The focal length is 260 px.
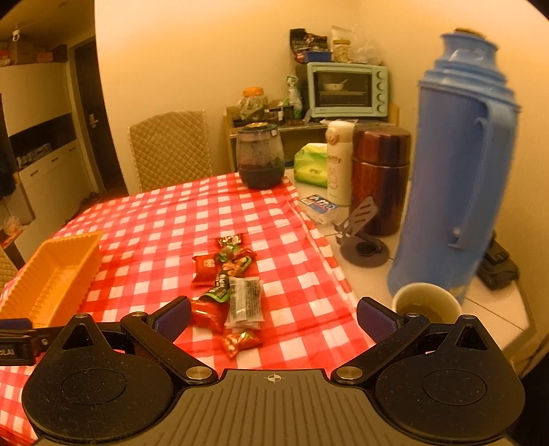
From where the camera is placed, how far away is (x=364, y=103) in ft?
3.86

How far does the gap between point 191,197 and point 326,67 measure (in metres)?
0.94

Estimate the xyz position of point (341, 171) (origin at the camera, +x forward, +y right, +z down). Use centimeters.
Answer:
(51.9, 14.3, -13.9)

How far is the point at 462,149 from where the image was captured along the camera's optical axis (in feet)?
0.60

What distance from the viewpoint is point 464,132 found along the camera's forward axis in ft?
0.57

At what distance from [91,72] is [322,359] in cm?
367.3

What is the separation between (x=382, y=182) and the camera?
0.41 metres

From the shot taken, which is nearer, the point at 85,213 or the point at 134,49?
the point at 85,213

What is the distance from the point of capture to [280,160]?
64.3 cm

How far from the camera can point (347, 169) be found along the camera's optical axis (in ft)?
1.69

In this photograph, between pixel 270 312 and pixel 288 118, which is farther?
pixel 288 118

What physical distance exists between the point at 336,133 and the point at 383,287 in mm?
310

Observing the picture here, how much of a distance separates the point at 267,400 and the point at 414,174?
304mm

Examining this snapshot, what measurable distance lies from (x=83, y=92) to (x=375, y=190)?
3.60 meters

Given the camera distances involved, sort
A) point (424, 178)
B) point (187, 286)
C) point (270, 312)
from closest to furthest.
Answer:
point (424, 178)
point (270, 312)
point (187, 286)

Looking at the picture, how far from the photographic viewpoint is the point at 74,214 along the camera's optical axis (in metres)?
2.28

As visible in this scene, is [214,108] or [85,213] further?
[214,108]

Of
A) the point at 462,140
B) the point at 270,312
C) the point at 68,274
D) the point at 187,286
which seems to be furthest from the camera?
the point at 68,274

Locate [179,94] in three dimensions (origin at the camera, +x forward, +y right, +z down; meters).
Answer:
(1.251, -0.550, -0.823)

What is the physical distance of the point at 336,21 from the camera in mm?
1126

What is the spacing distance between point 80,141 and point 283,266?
11.085 ft

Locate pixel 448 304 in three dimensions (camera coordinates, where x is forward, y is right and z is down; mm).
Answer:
(243, 204, 79)

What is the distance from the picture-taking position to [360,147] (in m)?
0.41
